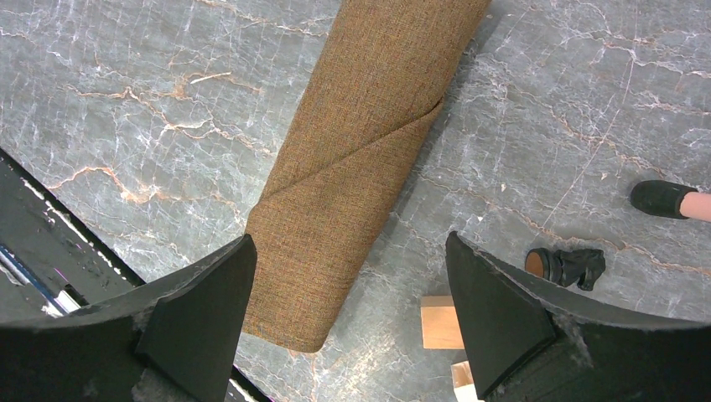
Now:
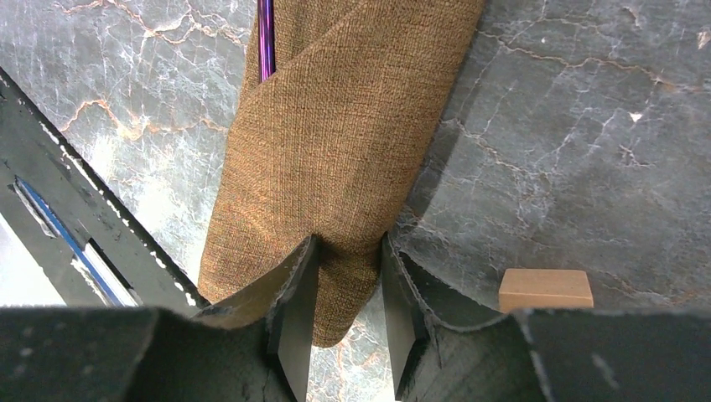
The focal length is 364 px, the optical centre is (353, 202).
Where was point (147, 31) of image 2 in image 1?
[168, 125]
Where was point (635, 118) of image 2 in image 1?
[479, 219]
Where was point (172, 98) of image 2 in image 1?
[185, 176]
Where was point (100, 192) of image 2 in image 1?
[90, 244]
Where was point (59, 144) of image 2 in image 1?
[44, 199]
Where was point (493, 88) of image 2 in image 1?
[415, 197]
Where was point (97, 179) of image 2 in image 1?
[88, 233]
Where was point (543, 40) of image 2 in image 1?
[439, 177]
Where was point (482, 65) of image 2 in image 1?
[409, 185]
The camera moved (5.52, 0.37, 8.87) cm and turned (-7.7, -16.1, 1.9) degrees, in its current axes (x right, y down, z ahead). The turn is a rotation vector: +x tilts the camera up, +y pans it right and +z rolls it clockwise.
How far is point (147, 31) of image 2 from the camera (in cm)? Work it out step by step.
Match in image 1: (168, 125)
Lens distortion: small
Without the rotation = (168, 125) rotated by (7.7, 16.1, -1.9) degrees = (276, 86)
Parallax in x = 276 - 147 = 129 px
Pixels from centre = 276 - 353 = -77 px
Depth = (focal length × move right - pixels from centre × move ahead) / parallax = (364 × 5.52 - (-77) × 8.87) / 129 = (2009.28 - (-682.99)) / 129 = 2692.27 / 129 = 20.9 cm
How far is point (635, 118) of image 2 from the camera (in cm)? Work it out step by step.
Match in image 1: (479, 219)
Lens distortion: small
Without the rotation = (479, 219) rotated by (7.7, 16.1, -1.9) degrees = (610, 162)
Parallax in y = 162 - 118 = 44 px
Pixels from centre = 162 - 202 = -40 px
Depth = (focal length × move down - pixels from centre × move ahead) / parallax = (364 × 0.37 - (-40) × 8.87) / 44 = (134.68 - (-354.8)) / 44 = 489.48 / 44 = 11.1 cm
